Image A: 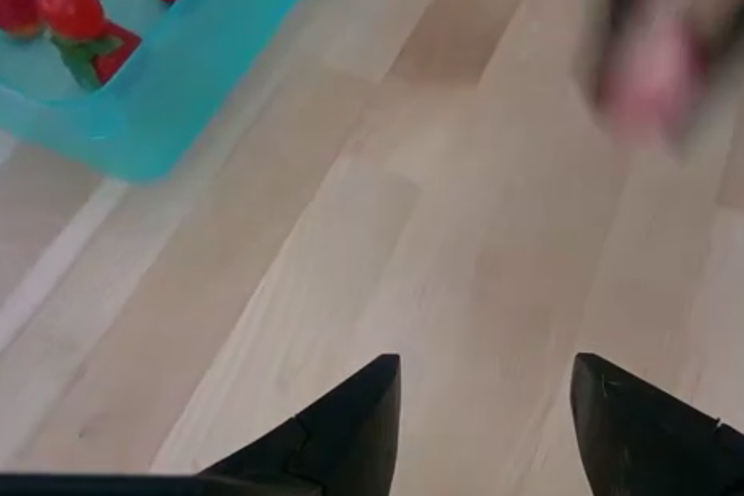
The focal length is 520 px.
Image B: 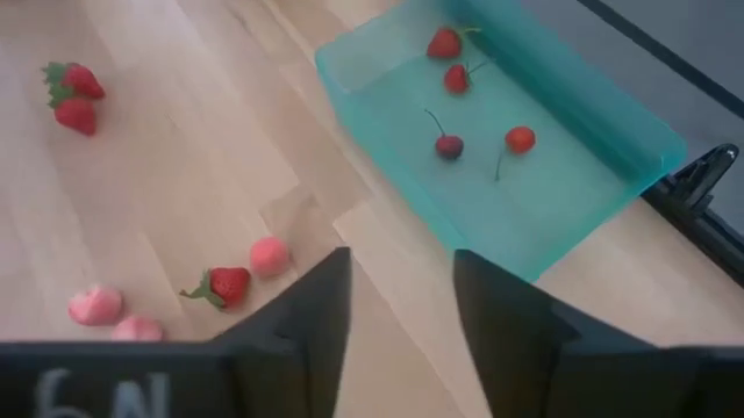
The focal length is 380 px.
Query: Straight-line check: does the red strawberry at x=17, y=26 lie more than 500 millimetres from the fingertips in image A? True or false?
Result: false
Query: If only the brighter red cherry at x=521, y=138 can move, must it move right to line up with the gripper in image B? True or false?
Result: false
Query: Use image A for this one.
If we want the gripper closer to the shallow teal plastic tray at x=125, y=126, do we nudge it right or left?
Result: left
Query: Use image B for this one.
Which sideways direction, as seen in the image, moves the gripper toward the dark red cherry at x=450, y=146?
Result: right
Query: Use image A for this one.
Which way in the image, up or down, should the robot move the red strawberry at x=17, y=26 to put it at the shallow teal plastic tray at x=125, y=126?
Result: down
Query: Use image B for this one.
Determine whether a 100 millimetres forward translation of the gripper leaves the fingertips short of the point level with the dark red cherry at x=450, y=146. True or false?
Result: true
